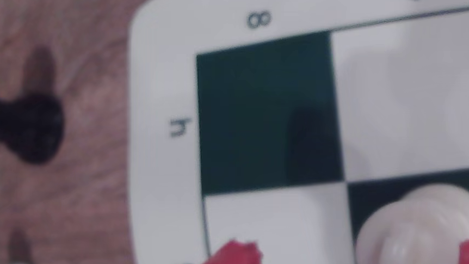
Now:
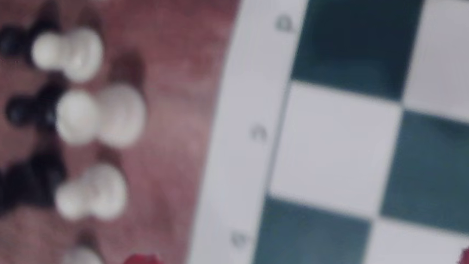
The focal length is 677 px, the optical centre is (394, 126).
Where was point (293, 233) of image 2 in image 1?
out of view
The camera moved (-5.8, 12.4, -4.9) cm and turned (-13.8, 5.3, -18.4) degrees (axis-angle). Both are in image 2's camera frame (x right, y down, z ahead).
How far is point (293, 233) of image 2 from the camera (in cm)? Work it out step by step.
Match in image 1: out of view, so can't triangulate
Depth ≈ 22.0 cm
